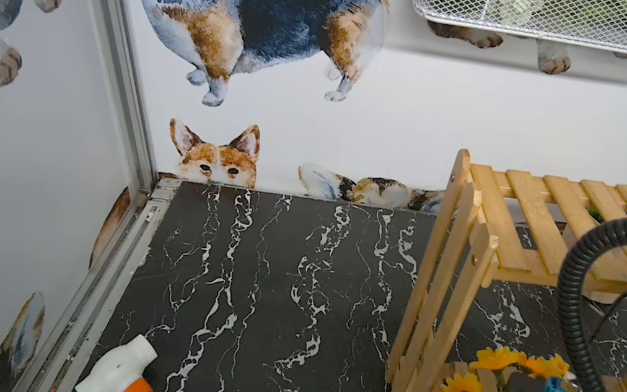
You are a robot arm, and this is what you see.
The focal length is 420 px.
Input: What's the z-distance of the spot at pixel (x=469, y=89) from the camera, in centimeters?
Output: Approx. 59.6 centimeters.
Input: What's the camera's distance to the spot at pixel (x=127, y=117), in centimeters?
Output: Approx. 64.1 centimeters.
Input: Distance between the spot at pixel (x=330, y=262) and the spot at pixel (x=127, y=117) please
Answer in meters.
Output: Approx. 0.359 meters.
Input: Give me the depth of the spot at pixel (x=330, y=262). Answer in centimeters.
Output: Approx. 60.3 centimeters.
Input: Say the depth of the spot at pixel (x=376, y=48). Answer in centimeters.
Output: Approx. 57.6 centimeters.
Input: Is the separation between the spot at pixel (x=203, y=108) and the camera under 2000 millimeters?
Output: Yep.
